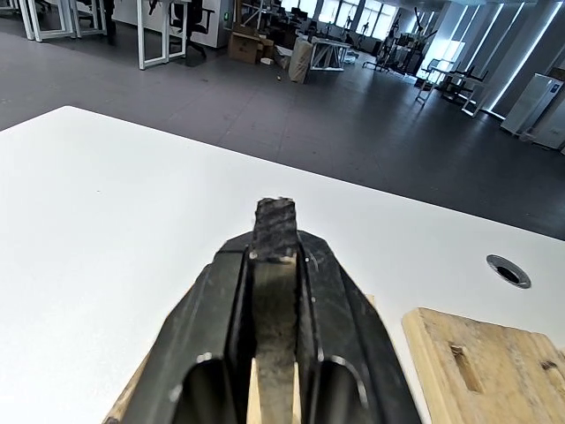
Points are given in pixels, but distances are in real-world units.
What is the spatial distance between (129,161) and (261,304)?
364 millimetres

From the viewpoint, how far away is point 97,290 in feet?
0.700

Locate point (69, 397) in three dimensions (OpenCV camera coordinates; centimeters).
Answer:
(-12.8, 10.2, 15.7)

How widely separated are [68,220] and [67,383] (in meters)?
0.160

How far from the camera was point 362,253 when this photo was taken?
327 mm

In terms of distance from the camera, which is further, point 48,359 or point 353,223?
point 353,223

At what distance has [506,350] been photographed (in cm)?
22.9

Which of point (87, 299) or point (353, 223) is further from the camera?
point (353, 223)

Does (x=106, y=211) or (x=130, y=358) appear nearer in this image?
(x=130, y=358)

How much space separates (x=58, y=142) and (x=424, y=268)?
497 millimetres

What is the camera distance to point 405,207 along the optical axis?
440 mm

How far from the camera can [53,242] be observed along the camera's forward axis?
0.237 m

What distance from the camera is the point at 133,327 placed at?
0.649ft

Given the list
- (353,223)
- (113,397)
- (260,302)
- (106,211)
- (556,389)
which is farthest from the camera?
(353,223)

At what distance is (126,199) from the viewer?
0.984 ft

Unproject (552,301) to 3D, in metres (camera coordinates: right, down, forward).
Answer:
(0.347, 0.098, 0.341)

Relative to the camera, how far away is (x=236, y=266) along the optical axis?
0.224 ft

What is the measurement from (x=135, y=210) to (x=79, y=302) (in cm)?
11.5

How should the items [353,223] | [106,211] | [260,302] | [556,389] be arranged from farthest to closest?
1. [353,223]
2. [106,211]
3. [556,389]
4. [260,302]

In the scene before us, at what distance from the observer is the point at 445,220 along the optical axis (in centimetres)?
43.7

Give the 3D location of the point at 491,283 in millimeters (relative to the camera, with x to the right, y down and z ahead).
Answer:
(264, 73, 340)

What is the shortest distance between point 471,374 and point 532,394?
4.9 centimetres

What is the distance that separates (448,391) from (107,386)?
0.230 metres
